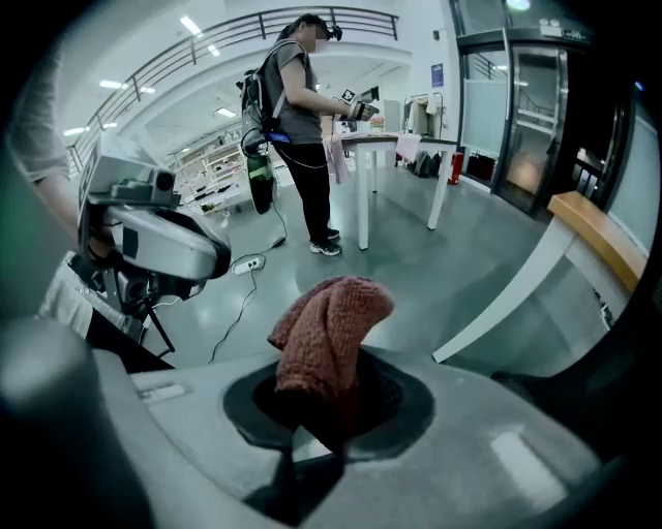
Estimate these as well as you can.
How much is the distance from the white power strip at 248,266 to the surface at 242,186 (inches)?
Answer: 71.2 inches
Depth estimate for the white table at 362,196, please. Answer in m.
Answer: 0.887 metres
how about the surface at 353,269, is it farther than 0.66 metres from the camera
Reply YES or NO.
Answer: YES
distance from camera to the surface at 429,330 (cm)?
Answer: 69.6 centimetres
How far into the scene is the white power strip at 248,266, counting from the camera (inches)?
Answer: 47.9 inches
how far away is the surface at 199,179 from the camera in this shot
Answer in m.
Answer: 2.563 metres
